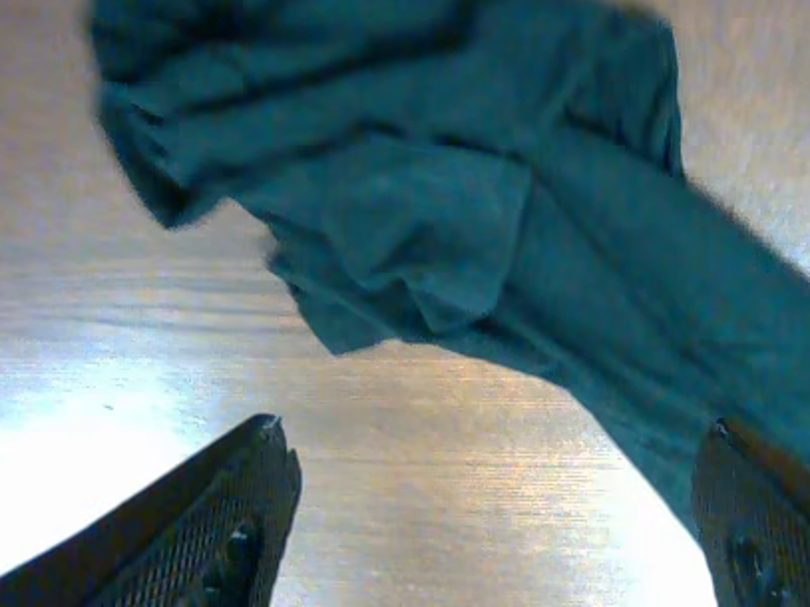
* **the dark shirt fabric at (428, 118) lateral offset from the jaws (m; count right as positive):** -0.027
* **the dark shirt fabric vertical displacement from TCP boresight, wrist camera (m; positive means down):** -0.008
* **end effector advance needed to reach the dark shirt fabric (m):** 0.193
